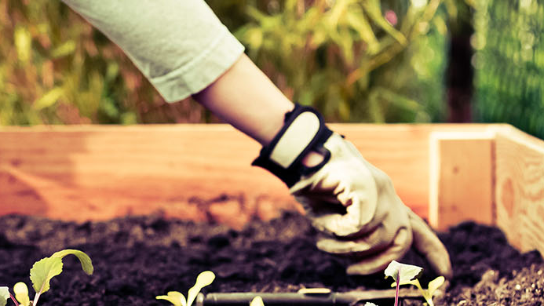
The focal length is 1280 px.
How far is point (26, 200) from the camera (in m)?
1.639
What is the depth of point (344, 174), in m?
1.206
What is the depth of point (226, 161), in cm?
159.8
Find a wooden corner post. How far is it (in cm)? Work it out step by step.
Position in the image: (461, 178)
Edge pixels: (455, 224), (465, 132)
Size in pixels = √((465 − 455)² + (224 − 132)²) = 93 px
Real size ≈ 10.7 cm
Depth = focal length × real size / size in pixels = 1280 × 10.7 / 93 = 147.3 cm
